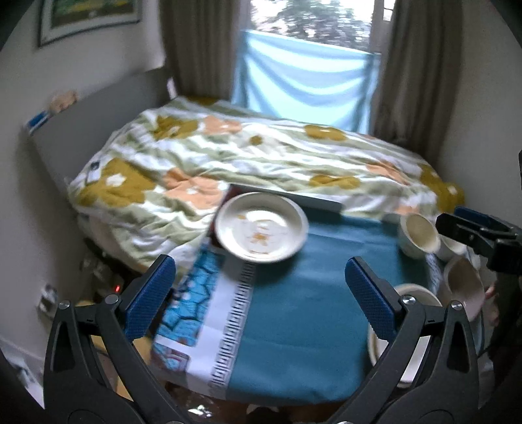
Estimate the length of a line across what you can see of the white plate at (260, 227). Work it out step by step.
Real span ≈ 17.6 cm
Edge pixels: (215, 220), (307, 235)
Span in the image = sqrt((307 - 215)^2 + (235 - 220)^2) = 93 px
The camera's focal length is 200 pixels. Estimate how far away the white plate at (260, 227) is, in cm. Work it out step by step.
Distance from the camera = focal length * real span / span in the image = 200 * 17.6 / 93 = 37.8 cm
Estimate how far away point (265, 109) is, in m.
1.46
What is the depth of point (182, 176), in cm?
80.1
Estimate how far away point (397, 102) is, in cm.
102.3
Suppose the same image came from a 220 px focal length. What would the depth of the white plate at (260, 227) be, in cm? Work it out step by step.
Distance from the camera = focal length * real span / span in the image = 220 * 17.6 / 93 = 41.6 cm
